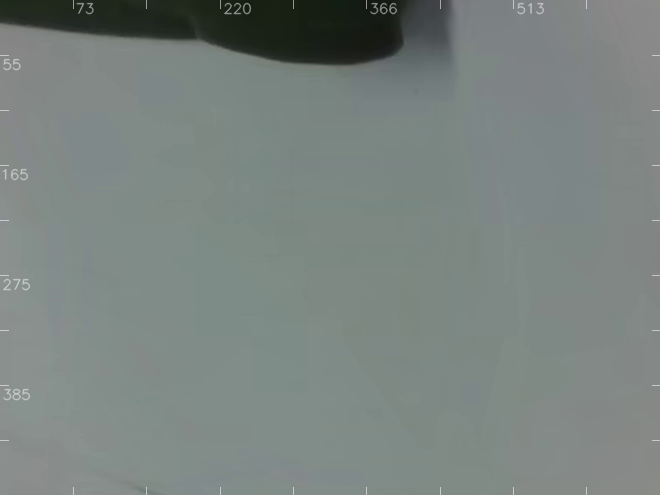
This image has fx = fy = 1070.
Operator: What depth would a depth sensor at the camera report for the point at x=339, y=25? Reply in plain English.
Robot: The point at x=339, y=25 sits 21.3 cm from the camera.
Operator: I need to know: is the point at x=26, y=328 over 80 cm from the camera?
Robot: No
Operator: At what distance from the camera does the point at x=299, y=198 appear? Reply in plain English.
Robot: The point at x=299, y=198 has a depth from the camera of 29.2 cm.
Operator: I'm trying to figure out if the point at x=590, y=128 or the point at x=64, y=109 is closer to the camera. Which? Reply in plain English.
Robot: Of the point at x=64, y=109 and the point at x=590, y=128, the one nearer the lens is the point at x=590, y=128.
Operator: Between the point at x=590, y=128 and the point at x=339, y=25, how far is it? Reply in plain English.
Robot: Going straight from the point at x=339, y=25 to the point at x=590, y=128 covers 5.6 cm.
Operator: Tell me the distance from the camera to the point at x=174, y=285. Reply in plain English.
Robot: The point at x=174, y=285 has a depth from the camera of 35.6 cm.
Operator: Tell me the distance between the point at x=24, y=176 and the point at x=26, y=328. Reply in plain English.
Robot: The point at x=24, y=176 and the point at x=26, y=328 sit about 8.3 cm from each other.
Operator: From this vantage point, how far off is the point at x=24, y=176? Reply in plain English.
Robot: The depth of the point at x=24, y=176 is 39.0 cm.
